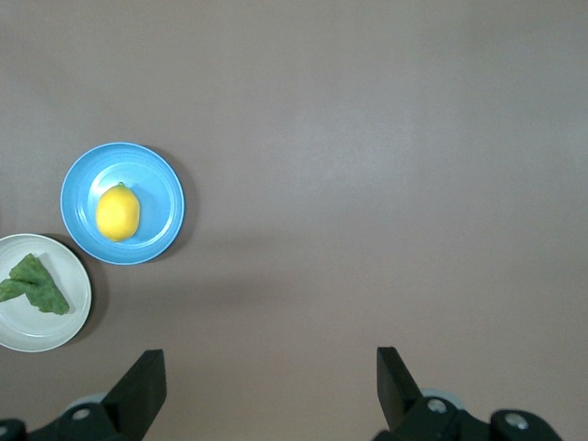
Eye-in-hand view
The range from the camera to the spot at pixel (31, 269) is 58.5 cm.
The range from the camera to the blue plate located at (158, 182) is 59.6 cm.
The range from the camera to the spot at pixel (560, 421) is 65.2 cm.
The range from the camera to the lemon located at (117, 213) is 54.3 cm.
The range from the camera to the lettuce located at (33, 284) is 58.8 cm.
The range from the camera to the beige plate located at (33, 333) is 60.5 cm.
